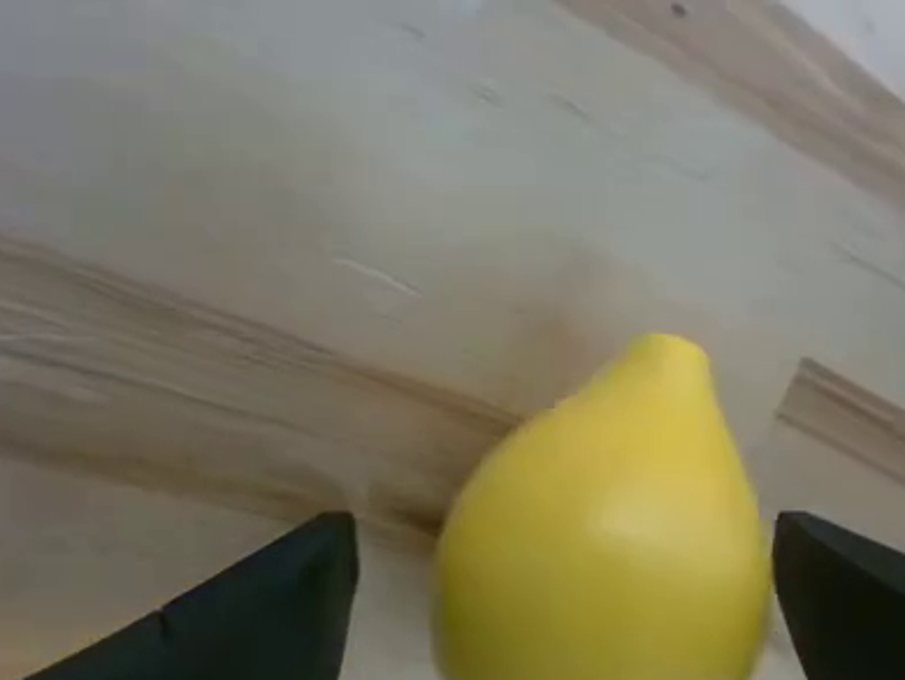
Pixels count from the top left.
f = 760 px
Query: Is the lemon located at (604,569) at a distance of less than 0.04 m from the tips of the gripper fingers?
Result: Yep
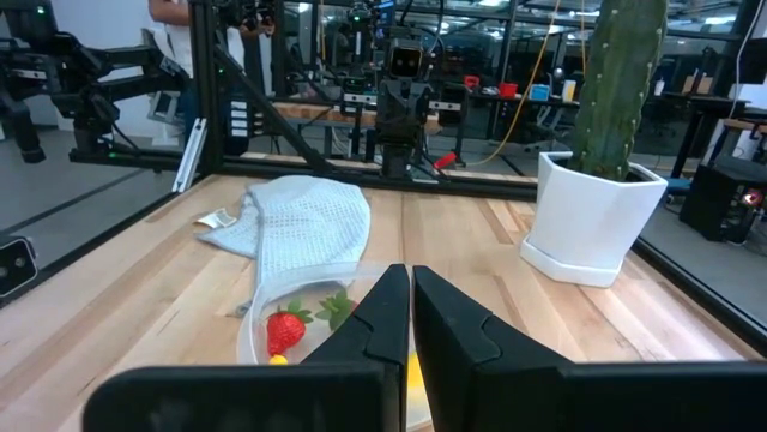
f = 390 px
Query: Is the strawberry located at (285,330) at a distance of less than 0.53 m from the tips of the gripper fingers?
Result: Yep
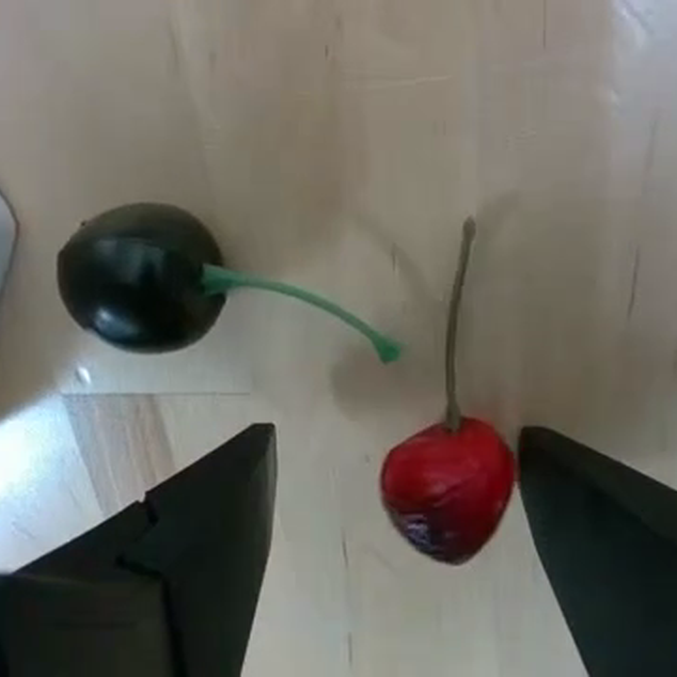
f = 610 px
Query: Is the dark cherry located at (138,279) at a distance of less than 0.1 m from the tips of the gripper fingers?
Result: Yep
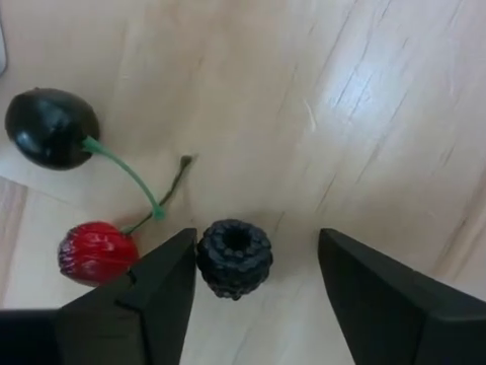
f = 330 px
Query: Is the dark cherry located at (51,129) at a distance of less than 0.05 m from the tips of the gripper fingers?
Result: Nope
